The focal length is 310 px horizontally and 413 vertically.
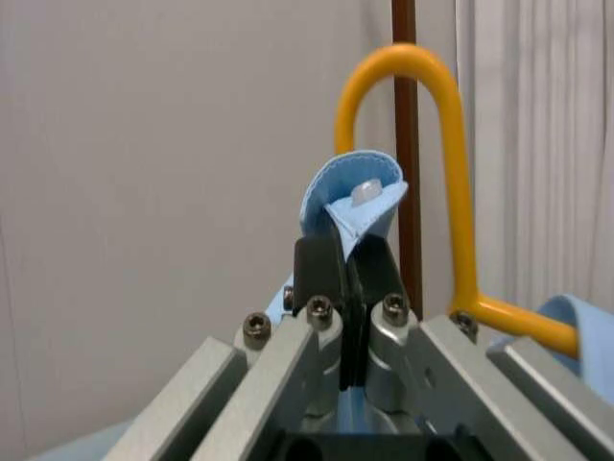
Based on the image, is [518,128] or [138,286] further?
[518,128]

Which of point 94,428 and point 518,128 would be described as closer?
point 94,428

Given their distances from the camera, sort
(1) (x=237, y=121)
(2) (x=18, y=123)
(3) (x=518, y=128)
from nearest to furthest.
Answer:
1. (2) (x=18, y=123)
2. (1) (x=237, y=121)
3. (3) (x=518, y=128)

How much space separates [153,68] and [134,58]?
0.028 meters

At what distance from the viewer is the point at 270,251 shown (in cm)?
63.7

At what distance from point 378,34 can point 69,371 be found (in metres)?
0.819

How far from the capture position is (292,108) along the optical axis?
0.651 m

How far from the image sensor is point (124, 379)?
1.691 ft

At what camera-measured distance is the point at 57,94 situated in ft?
1.488

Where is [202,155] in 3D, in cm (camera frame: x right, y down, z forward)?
(-18.6, -10.5, 56.7)

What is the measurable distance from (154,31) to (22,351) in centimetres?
41.8

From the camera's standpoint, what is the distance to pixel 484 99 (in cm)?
88.3

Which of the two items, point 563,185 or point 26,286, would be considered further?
point 563,185

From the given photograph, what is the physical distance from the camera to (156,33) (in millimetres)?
516

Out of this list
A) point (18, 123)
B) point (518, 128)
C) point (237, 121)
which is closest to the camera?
point (18, 123)

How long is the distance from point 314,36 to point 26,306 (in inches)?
24.72

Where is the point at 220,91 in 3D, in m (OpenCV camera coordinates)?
(-0.157, -0.195, 0.577)

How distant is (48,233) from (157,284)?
0.163 meters

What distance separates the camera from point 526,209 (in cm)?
82.2

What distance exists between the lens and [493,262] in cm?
89.9

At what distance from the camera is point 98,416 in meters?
0.497

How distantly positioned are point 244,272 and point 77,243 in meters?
0.274

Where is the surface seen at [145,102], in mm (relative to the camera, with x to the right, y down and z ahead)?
(-265, -161, 514)
